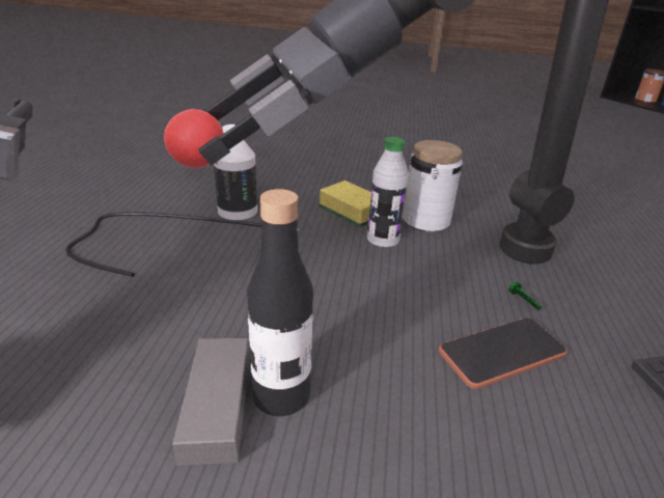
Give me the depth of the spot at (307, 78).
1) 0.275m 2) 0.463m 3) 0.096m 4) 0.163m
2
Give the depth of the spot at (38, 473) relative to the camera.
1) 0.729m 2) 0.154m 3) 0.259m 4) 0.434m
4
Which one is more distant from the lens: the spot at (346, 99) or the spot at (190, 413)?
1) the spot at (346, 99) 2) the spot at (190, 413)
1
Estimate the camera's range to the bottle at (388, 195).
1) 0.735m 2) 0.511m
1
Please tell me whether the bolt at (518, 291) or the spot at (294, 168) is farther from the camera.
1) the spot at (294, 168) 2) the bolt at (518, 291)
1
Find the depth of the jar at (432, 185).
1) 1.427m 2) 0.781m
2
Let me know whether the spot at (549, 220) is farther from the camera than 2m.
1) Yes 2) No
2
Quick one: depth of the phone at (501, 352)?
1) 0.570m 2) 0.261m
1
